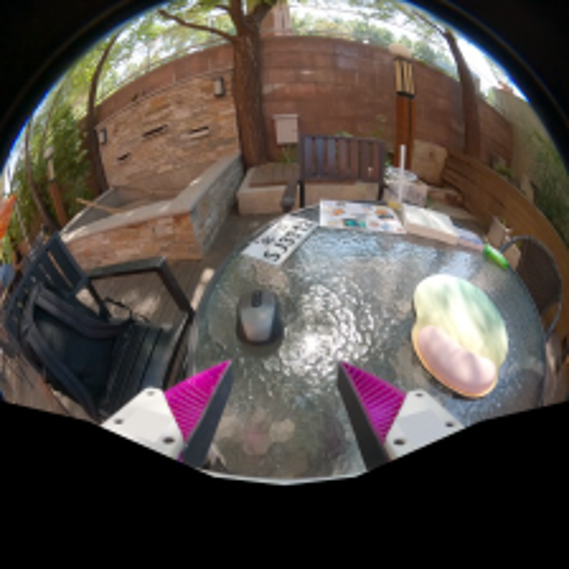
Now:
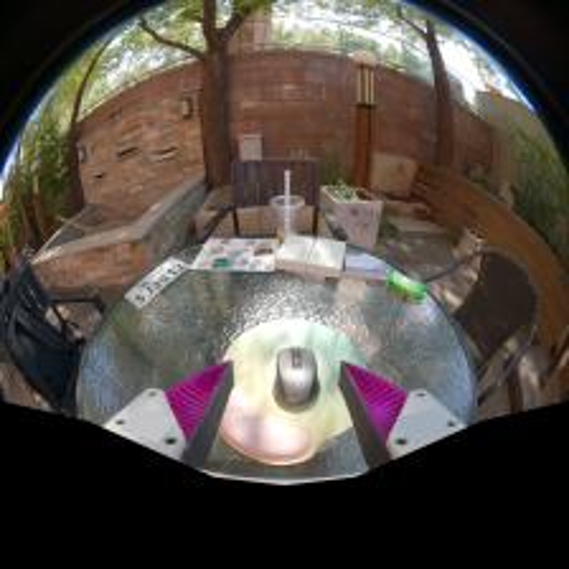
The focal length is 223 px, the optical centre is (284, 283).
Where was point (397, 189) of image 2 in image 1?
[429, 175]
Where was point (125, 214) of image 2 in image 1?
[153, 194]
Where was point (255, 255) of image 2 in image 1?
[380, 218]
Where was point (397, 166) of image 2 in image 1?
[429, 153]
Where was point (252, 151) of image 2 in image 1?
[288, 130]
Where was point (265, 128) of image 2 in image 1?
[300, 109]
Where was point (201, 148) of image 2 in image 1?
[236, 127]
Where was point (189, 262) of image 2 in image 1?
[316, 220]
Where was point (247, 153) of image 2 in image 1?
[283, 133]
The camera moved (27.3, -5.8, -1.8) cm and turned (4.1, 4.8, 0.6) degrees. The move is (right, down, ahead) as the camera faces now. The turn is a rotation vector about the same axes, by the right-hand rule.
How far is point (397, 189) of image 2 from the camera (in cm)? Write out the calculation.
Match in image 1: (429, 175)
Lens distortion: too large to triangulate
Depth by eye: about 306.4 cm
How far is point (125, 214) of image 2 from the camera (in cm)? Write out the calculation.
Match in image 1: (153, 194)
Lens distortion: too large to triangulate
Depth by eye: about 297.6 cm
